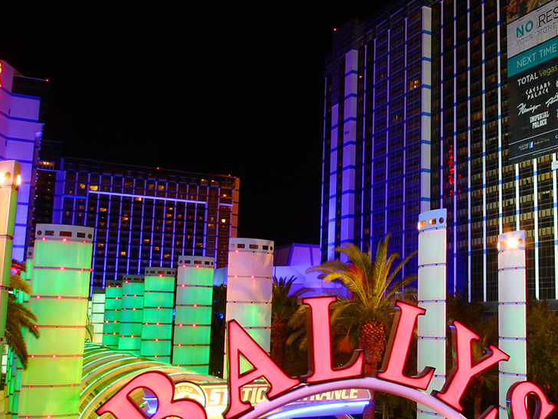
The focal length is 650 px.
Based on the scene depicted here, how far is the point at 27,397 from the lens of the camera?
22.0 meters

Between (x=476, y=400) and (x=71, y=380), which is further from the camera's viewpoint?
(x=476, y=400)

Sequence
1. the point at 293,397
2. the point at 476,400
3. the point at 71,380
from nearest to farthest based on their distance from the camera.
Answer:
the point at 293,397 → the point at 71,380 → the point at 476,400

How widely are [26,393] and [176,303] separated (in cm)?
1442

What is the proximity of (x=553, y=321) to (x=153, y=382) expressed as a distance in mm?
33143

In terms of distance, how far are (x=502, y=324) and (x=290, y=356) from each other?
20.8 m

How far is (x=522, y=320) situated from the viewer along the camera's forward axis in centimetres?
1921

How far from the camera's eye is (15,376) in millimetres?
34340

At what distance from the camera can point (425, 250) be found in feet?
64.6

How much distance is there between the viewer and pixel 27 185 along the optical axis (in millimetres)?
53993

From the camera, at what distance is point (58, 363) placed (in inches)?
885

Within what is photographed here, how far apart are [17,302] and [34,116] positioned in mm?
27049

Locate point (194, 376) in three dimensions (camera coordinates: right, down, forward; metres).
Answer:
(-2.76, 5.98, 24.10)

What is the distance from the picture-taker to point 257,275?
88.1ft

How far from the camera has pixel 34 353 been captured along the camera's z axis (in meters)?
22.7

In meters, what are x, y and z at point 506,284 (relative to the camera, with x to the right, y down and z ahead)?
(7.25, 2.37, 19.67)

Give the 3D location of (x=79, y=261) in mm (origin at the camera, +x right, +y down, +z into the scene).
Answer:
(-6198, 1797, 23526)

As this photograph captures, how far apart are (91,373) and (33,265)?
7.44 m

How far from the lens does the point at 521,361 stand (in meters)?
18.8

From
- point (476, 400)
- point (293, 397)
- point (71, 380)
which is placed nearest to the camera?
point (293, 397)

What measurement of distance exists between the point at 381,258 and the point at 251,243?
8126 mm
